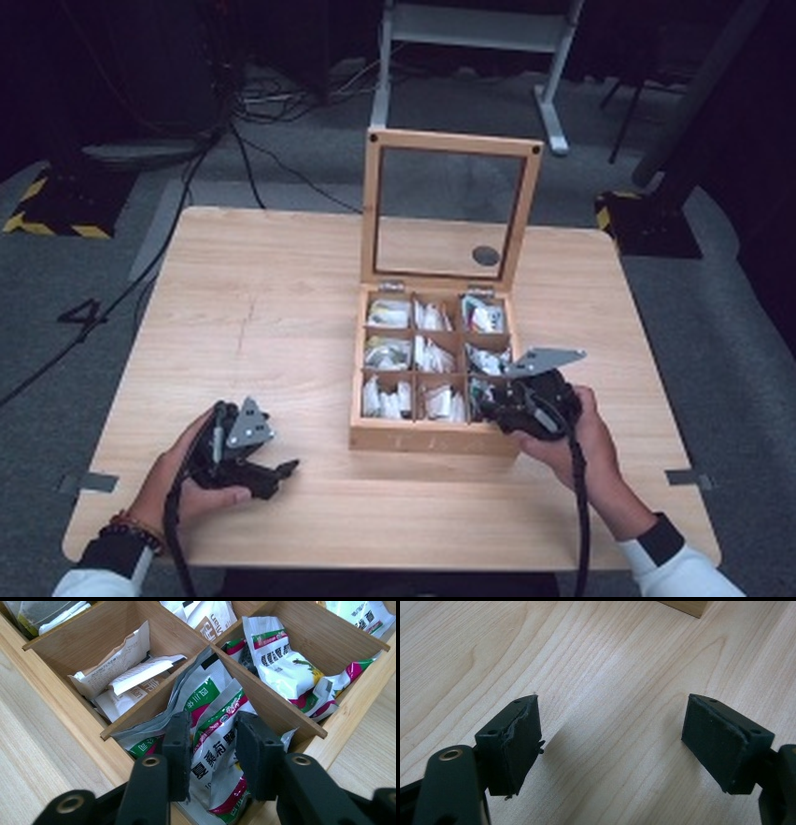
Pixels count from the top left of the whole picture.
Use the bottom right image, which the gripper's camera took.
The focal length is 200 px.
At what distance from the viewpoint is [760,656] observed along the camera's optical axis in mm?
116

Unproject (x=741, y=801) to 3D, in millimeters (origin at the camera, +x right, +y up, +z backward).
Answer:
(63, -39, -89)

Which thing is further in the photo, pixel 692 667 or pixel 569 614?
pixel 569 614

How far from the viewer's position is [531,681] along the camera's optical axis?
0.124 m

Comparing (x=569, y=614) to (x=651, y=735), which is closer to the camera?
(x=651, y=735)

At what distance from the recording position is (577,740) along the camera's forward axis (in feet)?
0.351

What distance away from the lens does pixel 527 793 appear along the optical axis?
9.9 cm

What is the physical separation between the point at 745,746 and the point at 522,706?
0.079m

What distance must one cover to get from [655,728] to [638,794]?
34 mm

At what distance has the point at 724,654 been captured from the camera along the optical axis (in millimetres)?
119

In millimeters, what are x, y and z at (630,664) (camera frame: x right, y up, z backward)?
(19, 30, -122)

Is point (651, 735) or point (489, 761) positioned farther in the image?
point (651, 735)

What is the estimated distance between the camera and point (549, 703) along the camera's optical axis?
4.61 inches

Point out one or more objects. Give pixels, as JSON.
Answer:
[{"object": "box", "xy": [685, 605]}]

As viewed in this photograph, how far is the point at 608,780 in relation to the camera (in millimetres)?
97

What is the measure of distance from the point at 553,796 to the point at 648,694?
0.073m

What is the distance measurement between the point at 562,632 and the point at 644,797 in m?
0.114

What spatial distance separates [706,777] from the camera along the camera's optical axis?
0.094 metres
